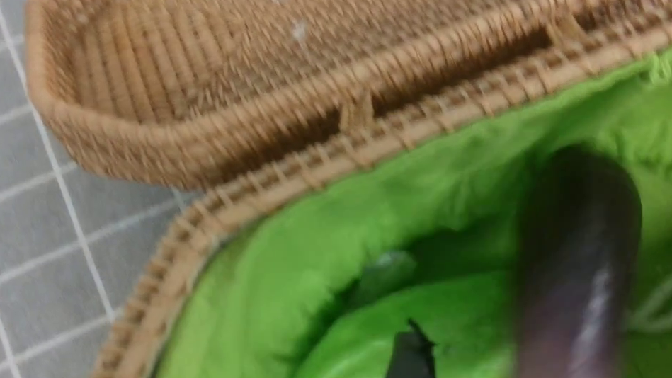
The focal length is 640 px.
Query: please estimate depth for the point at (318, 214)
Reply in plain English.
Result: The range from the camera to the point at (318, 214) is 20.9 centimetres.
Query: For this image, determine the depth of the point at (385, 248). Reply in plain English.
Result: From where the picture was taken, the point at (385, 248) is about 25.3 centimetres away.
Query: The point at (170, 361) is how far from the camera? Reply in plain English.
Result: The estimated depth of the point at (170, 361) from the camera is 18.0 centimetres.
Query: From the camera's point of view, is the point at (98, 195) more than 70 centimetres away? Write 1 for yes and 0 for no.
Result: 0
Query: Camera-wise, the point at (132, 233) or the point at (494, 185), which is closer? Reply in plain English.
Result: Of the point at (132, 233) and the point at (494, 185), the camera is closer to the point at (494, 185).
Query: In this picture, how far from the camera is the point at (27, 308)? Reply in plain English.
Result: The point at (27, 308) appears at a camera distance of 31.3 centimetres.
